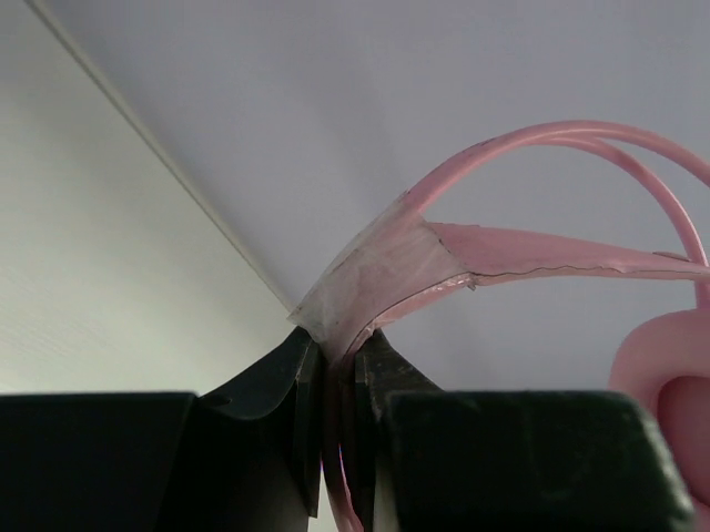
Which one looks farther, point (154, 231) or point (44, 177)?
point (154, 231)

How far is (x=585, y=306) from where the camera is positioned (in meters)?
0.706

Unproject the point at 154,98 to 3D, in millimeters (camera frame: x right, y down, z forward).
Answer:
(-243, -208, 514)

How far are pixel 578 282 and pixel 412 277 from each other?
0.640 metres

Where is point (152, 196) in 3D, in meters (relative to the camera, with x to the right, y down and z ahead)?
(-0.255, -0.094, 0.535)

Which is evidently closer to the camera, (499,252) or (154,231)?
(499,252)

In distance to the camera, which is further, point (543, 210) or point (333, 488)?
point (543, 210)

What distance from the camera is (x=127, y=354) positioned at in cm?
46.1

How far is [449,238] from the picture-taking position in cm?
12.5

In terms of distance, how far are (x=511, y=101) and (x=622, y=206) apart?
0.220m

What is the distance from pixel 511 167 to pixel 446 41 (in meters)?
0.176

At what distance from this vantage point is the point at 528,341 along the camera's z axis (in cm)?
79.5

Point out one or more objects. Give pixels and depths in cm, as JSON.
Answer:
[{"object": "headband", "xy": [391, 267], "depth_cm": 11.9}]

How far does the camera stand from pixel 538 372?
0.866 metres

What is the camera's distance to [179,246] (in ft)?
1.840

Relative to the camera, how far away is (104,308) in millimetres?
448

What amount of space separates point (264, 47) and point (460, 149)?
9.83 inches

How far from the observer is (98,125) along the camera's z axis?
1.582 ft
